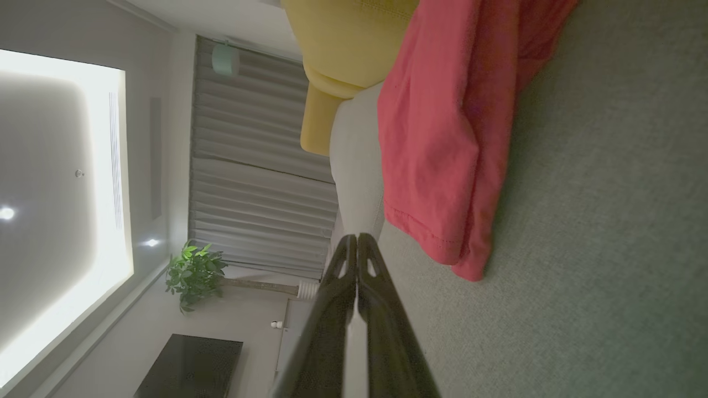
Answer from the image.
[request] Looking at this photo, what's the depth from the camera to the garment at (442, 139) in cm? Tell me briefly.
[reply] It's roughly 17 centimeters from the lens.
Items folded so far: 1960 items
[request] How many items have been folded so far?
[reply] So far, 1960 items have been folded.
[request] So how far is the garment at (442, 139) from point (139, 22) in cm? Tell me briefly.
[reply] Straight line: 369 centimeters.
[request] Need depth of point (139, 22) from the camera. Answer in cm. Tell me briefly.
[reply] 252 centimeters or so.
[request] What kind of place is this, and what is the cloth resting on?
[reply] It looks like a living room, with the cloth lying on a grey fabric surface like a sofa seat.
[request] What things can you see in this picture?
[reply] There is a red cloth, something yellow and padded, a grey sofa-like surface, a leafy green plant, a dark screen, grey blinds or curtains, a lit ceiling and a dark gripper.
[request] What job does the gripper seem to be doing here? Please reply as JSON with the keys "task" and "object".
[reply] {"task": "probably reaching to pick up or fold a cloth", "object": "red cloth"}
